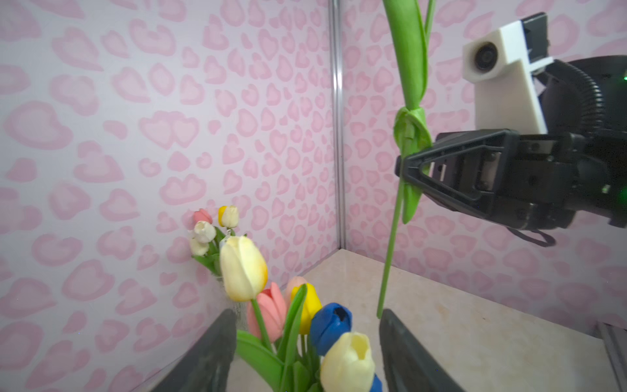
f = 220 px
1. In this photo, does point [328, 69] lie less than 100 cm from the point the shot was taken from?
yep
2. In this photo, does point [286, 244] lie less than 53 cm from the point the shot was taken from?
nope
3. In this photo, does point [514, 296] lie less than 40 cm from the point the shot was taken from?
nope
